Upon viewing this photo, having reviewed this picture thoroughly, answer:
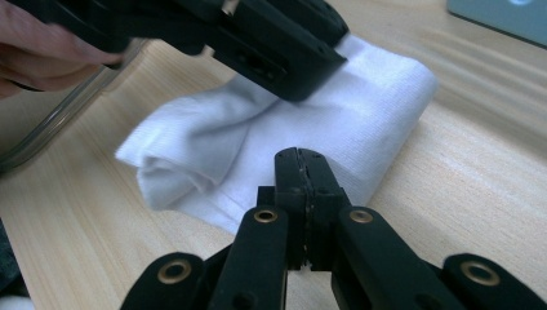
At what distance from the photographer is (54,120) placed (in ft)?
0.65

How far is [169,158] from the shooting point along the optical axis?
90mm

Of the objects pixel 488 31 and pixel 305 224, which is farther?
pixel 488 31

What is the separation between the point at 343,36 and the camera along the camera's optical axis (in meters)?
0.09

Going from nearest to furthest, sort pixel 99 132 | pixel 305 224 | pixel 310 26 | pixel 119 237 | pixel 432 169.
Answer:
1. pixel 305 224
2. pixel 310 26
3. pixel 432 169
4. pixel 119 237
5. pixel 99 132

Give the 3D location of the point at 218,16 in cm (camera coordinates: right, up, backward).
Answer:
(-1.6, 4.0, -8.1)

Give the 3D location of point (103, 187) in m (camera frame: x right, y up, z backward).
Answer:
(-0.101, -0.020, -0.167)

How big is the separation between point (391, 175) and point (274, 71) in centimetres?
6.9

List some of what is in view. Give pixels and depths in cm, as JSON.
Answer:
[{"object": "folded white cloth", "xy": [368, 110], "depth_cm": 8.9}]

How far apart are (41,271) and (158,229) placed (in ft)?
0.25

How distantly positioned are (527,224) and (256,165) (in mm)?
102

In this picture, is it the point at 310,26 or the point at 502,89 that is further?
the point at 502,89

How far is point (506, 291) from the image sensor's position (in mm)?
49

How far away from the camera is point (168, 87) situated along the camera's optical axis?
182 millimetres

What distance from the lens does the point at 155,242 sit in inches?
5.65

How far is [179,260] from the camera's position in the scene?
5.7 centimetres

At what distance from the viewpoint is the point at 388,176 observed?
12.2 centimetres

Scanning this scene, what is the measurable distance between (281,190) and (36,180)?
0.646ft
